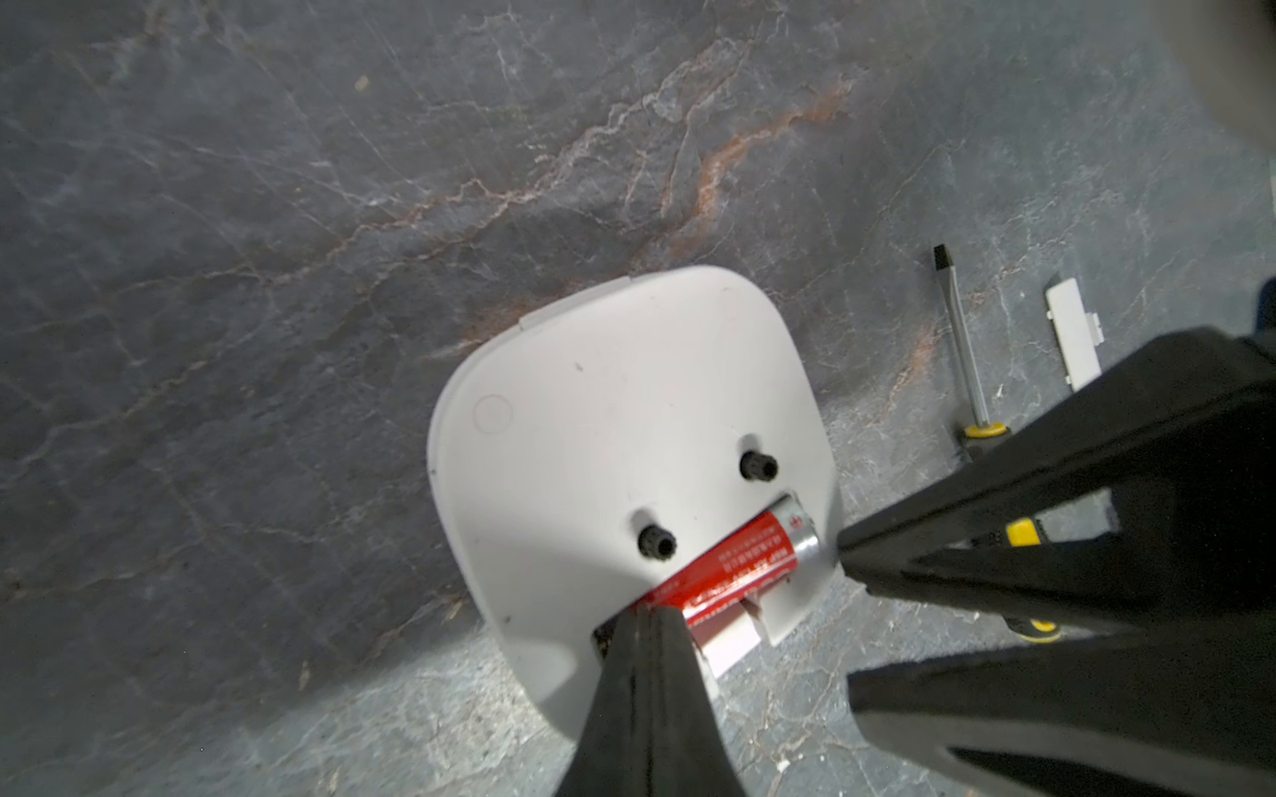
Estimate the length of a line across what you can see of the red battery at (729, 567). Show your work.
Actual size ≈ 1.3 cm
Edges: (714, 546), (748, 593)
Size in pixels = √((748 - 714)² + (593 - 546)²) = 58 px
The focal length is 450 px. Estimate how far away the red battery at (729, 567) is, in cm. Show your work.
Distance = focal length × actual size / size in pixels = 450 × 1.3 / 58 = 10.1 cm
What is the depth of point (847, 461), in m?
0.169
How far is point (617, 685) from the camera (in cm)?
7.2
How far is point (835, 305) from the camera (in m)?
0.169
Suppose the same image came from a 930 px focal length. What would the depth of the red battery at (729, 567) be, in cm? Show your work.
Distance = focal length × actual size / size in pixels = 930 × 1.3 / 58 = 20.8 cm
